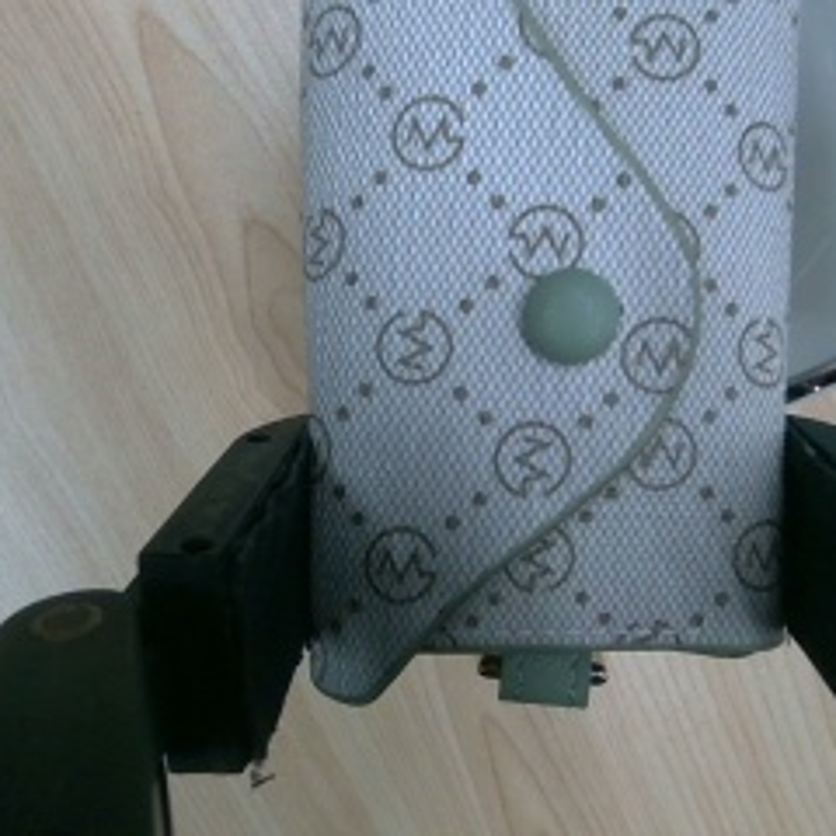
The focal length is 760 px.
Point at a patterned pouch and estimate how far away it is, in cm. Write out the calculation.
Pixel: (552, 329)
Edges: (311, 351), (782, 351)
Apparent size = 782 - 311 = 471 px
True size ≈ 5.5 cm
Distance from the camera = focal length × true size / apparent size = 760 × 5.5 / 471 = 8.9 cm
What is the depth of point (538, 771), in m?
0.25
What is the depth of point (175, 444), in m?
0.21
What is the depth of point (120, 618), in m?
0.07
